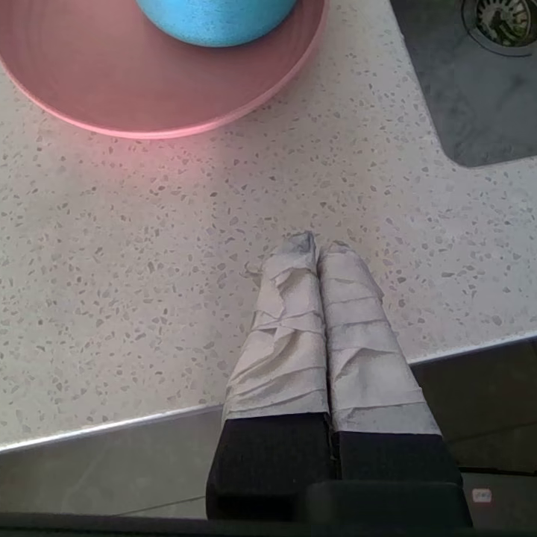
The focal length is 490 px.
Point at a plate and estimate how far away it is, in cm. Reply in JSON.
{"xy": [122, 81], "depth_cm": 29.8}
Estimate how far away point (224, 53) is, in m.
0.307
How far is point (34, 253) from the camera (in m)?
0.276
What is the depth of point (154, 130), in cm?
26.3
